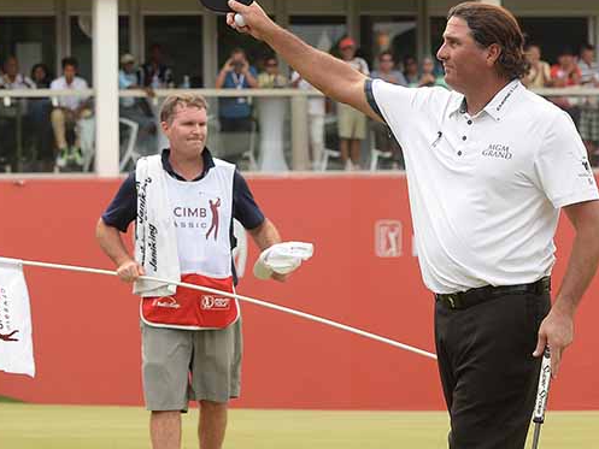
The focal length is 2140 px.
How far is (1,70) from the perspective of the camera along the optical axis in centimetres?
3205

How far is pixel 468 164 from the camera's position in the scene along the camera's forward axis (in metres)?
7.39

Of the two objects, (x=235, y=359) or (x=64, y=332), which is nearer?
(x=235, y=359)

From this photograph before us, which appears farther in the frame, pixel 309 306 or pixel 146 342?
pixel 309 306

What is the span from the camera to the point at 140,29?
109ft

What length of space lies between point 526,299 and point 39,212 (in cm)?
2207

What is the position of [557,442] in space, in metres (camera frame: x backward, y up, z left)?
(-17.06, -1.73, -2.04)

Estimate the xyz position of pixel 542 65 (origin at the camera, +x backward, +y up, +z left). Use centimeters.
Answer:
(-3124, 230, -351)

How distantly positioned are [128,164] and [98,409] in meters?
7.33

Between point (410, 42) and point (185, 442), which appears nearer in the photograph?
point (185, 442)

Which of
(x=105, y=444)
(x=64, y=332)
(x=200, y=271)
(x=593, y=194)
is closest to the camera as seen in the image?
(x=593, y=194)

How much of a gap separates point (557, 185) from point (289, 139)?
22439mm

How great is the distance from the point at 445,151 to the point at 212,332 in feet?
13.3

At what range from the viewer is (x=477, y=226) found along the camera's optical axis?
7.34 meters

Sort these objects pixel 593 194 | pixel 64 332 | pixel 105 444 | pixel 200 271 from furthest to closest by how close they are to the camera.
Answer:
pixel 64 332
pixel 105 444
pixel 200 271
pixel 593 194

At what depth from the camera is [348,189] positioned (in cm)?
2971

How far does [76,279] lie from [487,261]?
22.2 m

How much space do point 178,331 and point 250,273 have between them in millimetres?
17355

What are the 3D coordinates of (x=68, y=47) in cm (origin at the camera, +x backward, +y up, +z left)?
(-3261, 271, 353)

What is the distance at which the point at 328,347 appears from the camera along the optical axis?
29739mm

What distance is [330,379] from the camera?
97.3ft

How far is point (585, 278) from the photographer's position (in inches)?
284

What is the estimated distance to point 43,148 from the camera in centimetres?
2918
